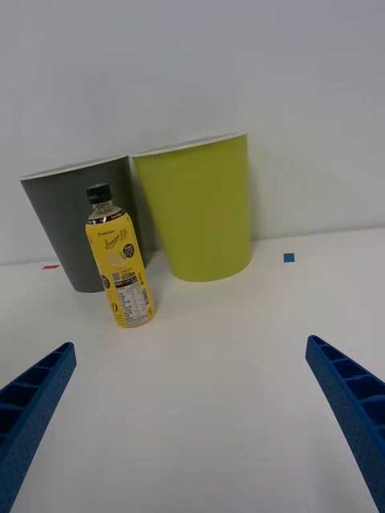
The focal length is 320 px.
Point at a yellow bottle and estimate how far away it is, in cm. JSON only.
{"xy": [114, 244], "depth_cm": 41.4}
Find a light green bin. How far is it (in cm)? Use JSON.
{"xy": [200, 203], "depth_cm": 49.0}
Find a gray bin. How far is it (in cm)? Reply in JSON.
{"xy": [62, 203], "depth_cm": 51.0}
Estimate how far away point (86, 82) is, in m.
0.61
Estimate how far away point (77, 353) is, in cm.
43.7
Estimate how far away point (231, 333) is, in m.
0.41
